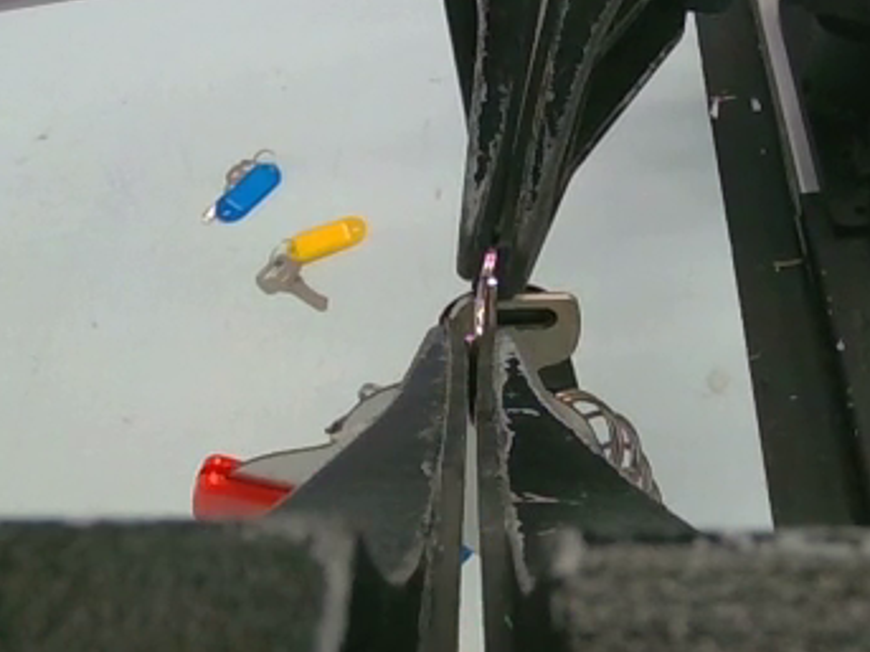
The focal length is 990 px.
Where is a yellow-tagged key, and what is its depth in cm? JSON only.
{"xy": [313, 244], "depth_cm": 58.1}
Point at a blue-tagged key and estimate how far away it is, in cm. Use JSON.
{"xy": [252, 181], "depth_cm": 62.8}
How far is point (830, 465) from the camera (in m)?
0.438
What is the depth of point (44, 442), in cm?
53.2
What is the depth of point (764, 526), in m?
0.424
